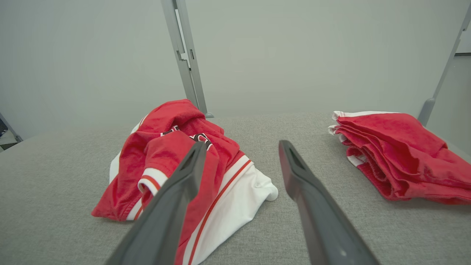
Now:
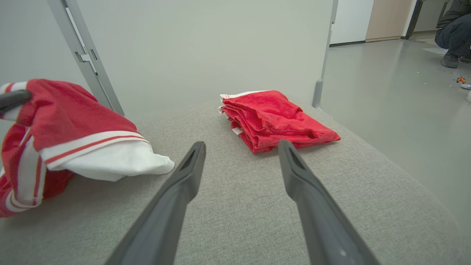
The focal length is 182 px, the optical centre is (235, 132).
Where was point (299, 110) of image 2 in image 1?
[444, 146]
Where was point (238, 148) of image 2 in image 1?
[360, 185]
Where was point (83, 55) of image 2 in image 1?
[182, 54]
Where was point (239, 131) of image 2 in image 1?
[357, 161]
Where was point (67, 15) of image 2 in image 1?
[176, 16]
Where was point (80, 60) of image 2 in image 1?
[179, 58]
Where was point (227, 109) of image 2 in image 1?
[347, 131]
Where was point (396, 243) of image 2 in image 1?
out of view
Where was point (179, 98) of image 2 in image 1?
[259, 103]
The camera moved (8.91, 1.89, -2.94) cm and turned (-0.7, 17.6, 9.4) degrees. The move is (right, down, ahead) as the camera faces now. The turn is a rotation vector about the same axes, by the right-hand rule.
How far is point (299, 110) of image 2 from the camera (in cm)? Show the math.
In image 1: (444, 146)
Lens distortion: too large to triangulate
Estimated depth ≈ 36.4 cm
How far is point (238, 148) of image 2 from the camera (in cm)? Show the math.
In image 1: (360, 185)
Lens distortion: small
Corrected for the turn = (360, 185) rotated by (0.7, -17.6, -9.4) degrees = (296, 161)
Parallax in x = 296 − 238 = 58 px
Pixels from centre = 296 − 235 = 61 px
Depth = (focal length × move right − pixels from centre × move ahead) / parallax = (182 × 8.91 − 61 × (-2.94)) / 58 = (1621.62 − (-179.34)) / 58 = 1800.96 / 58 = 31.1 cm
